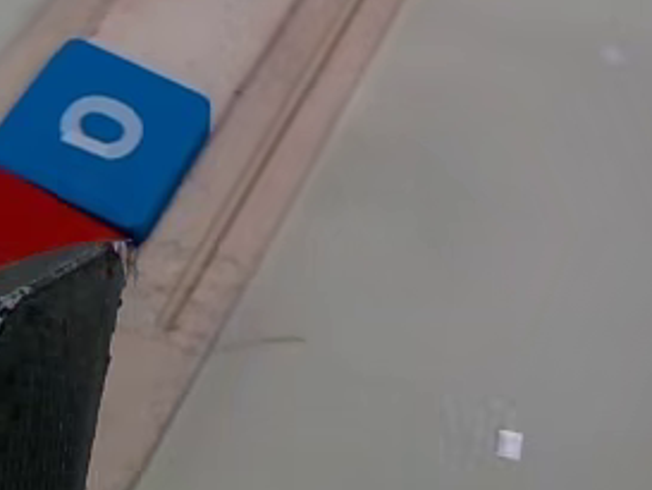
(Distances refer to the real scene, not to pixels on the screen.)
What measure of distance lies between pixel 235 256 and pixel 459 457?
0.168 feet

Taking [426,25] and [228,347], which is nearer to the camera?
[228,347]

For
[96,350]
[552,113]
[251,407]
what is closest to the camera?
[96,350]

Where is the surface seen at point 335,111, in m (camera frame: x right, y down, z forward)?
(0.002, -0.026, 0.183)

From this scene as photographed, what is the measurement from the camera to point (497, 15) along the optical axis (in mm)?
202

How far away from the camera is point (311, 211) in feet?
0.57

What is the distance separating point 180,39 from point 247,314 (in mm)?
56

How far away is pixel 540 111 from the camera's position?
0.19 meters

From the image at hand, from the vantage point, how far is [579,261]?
0.588 ft

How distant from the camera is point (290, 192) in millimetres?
174

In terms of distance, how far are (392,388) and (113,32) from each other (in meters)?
0.09

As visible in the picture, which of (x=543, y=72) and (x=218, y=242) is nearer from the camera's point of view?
(x=218, y=242)

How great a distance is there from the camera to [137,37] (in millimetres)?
179

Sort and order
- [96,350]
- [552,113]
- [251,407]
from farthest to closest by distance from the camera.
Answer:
1. [552,113]
2. [251,407]
3. [96,350]

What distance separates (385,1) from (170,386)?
93 mm

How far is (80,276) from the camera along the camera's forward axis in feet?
0.30

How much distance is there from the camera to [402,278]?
17.1cm

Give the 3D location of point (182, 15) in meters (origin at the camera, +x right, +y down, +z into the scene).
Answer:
(-0.028, -0.045, 0.183)

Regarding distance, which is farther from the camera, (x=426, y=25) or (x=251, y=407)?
(x=426, y=25)

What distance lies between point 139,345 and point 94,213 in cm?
2.4

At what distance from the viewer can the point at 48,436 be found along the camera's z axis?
8.3 cm

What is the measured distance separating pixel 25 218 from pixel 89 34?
0.04 meters

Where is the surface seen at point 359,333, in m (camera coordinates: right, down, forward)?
(0.006, 0.015, 0.165)
